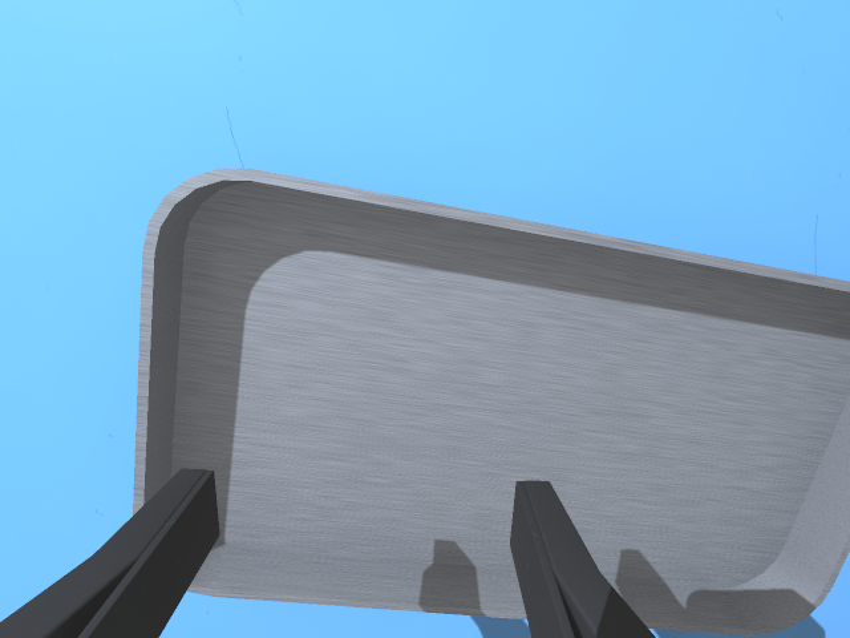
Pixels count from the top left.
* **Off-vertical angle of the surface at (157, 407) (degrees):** 0
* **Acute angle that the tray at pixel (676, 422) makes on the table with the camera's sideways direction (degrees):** 10
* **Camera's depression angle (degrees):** 74
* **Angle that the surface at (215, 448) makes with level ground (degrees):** 0
